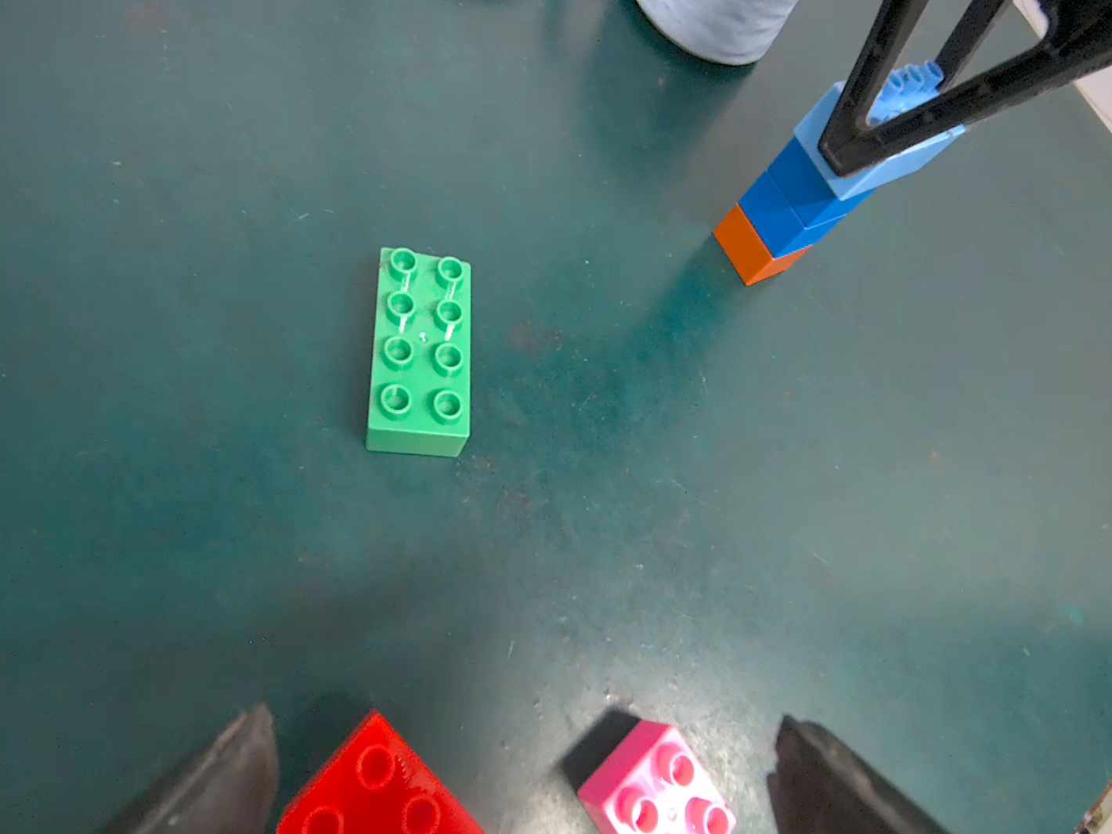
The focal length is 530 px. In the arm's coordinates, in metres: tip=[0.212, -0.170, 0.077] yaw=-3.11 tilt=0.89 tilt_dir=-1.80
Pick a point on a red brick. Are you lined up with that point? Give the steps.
Red brick: pixel (408, 829)
Spot straight below the gripper: (457, 727)
Gap right in the image ≈ -0.015 m
Gap up in the image ≈ -0.020 m
Image right, in the arm's axes = (cos(yaw), sin(yaw)) = (cos(-3.11), sin(-3.11)) = (-1.000, -0.032)
Image up, in the arm's axes = (-sin(yaw), cos(yaw)) = (0.032, -1.000)
Move = gap right × image right + gap up × image up = -0.015 × (-1.000, -0.032) + (-0.020) × (0.032, -1.000) = (0.014, 0.020) m
Target = tip + move = (0.212, -0.170) + (0.014, 0.020) = (0.226, -0.150) m
Length of the move = √(0.014² + 0.020²) = 0.024 m
Lined up (within 0.02 m)? 0.024 ≥ 0.02, so no
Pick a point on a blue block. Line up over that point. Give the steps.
Blue block: pixel (790, 212)
Spot straight below the gripper: (457, 727)
Gap right in the image ≈ 0.128 m
Gap up in the image ≈ 0.184 m
Image right, in the arm's axes = (cos(yaw), sin(yaw)) = (cos(-3.11), sin(-3.11)) = (-1.000, -0.032)
Image up, in the arm's axes = (-sin(yaw), cos(yaw)) = (0.032, -1.000)
Move = gap right × image right + gap up × image up = 0.128 × (-1.000, -0.032) + 0.184 × (0.032, -1.000) = (-0.122, -0.188) m
Target = tip + move = (0.212, -0.170) + (-0.122, -0.188) = (0.090, -0.358) m
Length of the move = √((-0.122)² + (-0.188)²) = 0.224 m
Lined up to begin with (within 0.02 m)? 0.224 ≥ 0.02, so no
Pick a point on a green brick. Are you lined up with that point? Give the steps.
Green brick: pixel (418, 348)
Spot straight below the gripper: (457, 727)
Gap right in the image ≈ -0.021 m
Gap up in the image ≈ 0.107 m
Image right, in the arm's axes = (cos(yaw), sin(yaw)) = (cos(-3.11), sin(-3.11)) = (-1.000, -0.032)
Image up, in the arm's axes = (-sin(yaw), cos(yaw)) = (0.032, -1.000)
Move = gap right × image right + gap up × image up = -0.021 × (-1.000, -0.032) + 0.107 × (0.032, -1.000) = (0.024, -0.106) m
Target = tip + move = (0.212, -0.170) + (0.024, -0.106) = (0.236, -0.276) m
Length of the move = √(0.024² + (-0.106)²) = 0.109 m
Lined up (within 0.02 m)? 0.109 ≥ 0.02, so no
